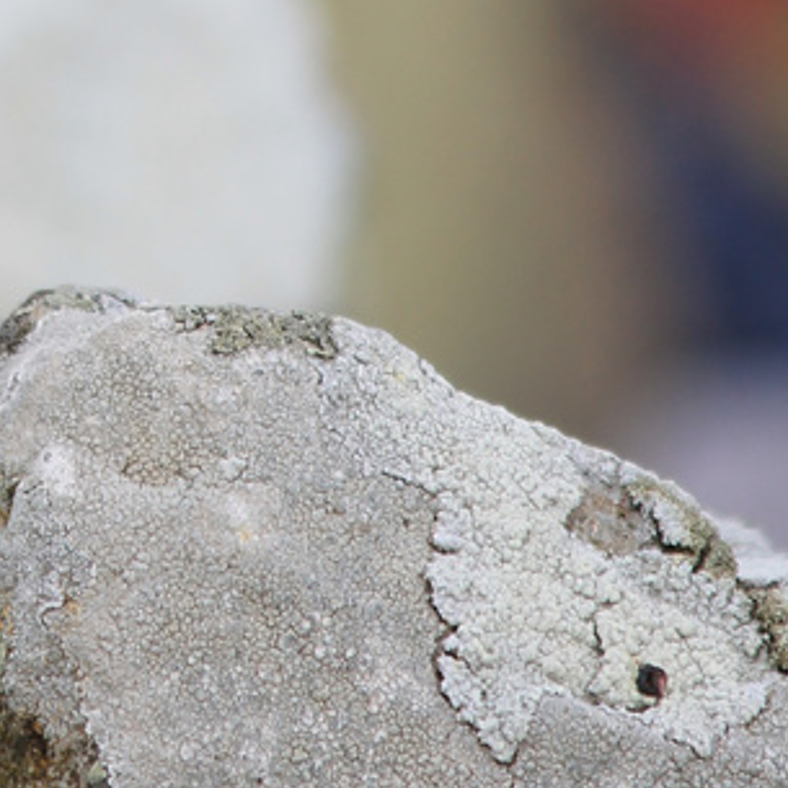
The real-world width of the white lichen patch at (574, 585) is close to 5.6 cm.
